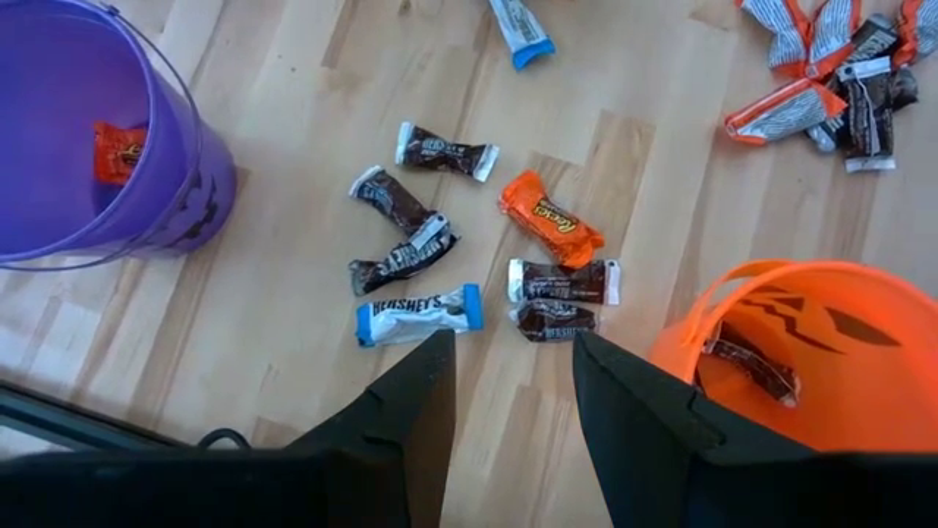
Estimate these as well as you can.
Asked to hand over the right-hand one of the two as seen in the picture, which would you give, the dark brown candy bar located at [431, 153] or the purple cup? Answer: The dark brown candy bar.
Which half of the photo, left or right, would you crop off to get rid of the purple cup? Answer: Left.
